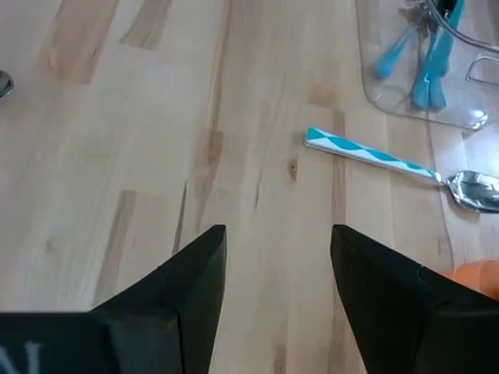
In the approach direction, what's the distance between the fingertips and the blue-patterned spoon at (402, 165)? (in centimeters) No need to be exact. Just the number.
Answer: 19
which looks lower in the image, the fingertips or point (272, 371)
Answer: point (272, 371)
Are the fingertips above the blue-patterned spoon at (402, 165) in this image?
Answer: no
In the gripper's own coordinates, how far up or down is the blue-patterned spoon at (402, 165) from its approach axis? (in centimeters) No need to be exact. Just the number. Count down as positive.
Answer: 3
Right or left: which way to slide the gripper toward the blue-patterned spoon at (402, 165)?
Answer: right
